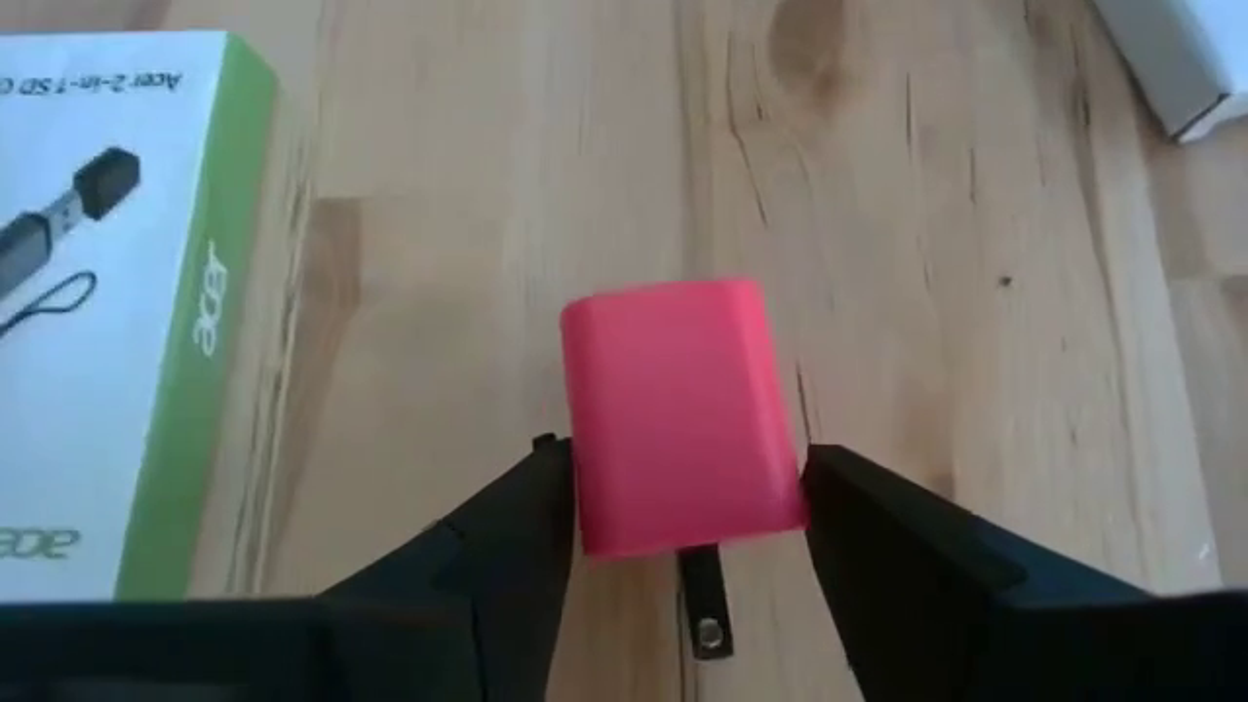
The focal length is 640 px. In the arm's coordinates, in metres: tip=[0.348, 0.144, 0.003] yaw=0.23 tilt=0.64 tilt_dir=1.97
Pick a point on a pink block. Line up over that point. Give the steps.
Pink block: at (681, 416)
Spot straight below the gripper: (696, 459)
Offset right in the picture: about -0.001 m
Offset up in the picture: about 0.004 m
Picture right, in the arm's axes = (cos(yaw), sin(yaw)) = (cos(0.23), sin(0.23)) = (0.974, 0.228)
Picture up, in the arm's axes = (-sin(yaw), cos(yaw)) = (-0.228, 0.974)
Move = offset right * picture right + offset up * picture up = -0.001 * (0.974, 0.228) + 0.004 * (-0.228, 0.974) = (-0.002, 0.004) m
Target = tip + move = (0.348, 0.144) + (-0.002, 0.004) = (0.346, 0.148) m
Distance to move = sqrt((-0.002)^2 + 0.004^2) = 0.004 m
Lined up already (within 0.02 m)? 0.004 < 0.02, so yes
